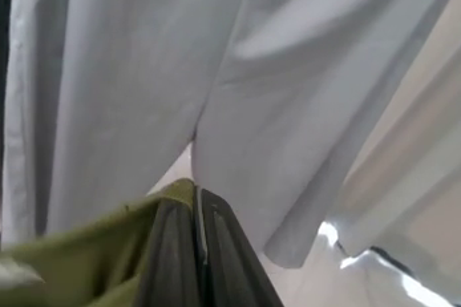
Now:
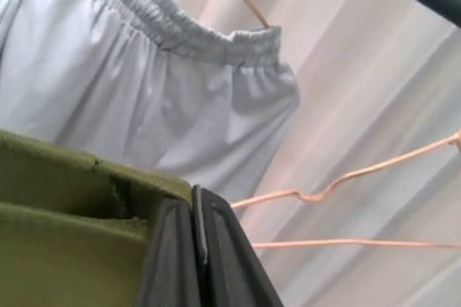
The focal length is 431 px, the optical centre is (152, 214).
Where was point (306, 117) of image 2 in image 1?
out of view
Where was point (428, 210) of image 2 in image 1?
out of view
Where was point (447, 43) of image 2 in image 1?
out of view
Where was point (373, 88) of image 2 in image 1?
out of view
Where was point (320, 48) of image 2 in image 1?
out of view
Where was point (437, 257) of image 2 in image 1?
out of view
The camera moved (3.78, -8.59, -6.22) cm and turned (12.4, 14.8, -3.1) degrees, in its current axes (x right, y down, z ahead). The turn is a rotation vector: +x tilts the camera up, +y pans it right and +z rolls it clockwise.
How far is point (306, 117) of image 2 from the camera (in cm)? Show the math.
In image 1: out of view, so can't triangulate
Depth ≈ 104.2 cm
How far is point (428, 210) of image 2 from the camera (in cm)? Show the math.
In image 1: out of view, so can't triangulate
Depth ≈ 102.0 cm
